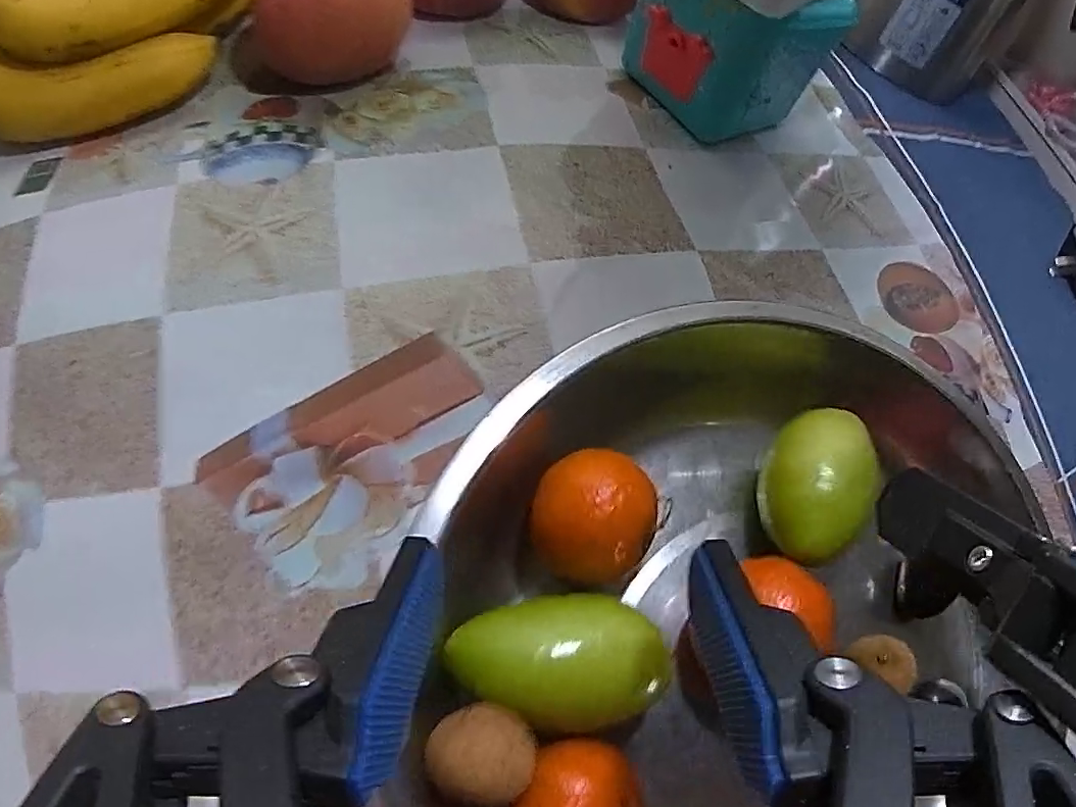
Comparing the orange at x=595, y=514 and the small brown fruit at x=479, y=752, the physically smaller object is the small brown fruit.
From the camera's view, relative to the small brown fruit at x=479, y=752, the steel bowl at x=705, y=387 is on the right.
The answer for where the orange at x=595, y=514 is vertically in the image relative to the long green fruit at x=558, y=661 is up.
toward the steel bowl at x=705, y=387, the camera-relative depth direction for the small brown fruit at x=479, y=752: farther
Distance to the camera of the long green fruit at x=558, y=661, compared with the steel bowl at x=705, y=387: closer.
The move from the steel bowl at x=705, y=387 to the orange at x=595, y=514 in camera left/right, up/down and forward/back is 0.039 m to the left, 0.032 m down and 0.045 m back.
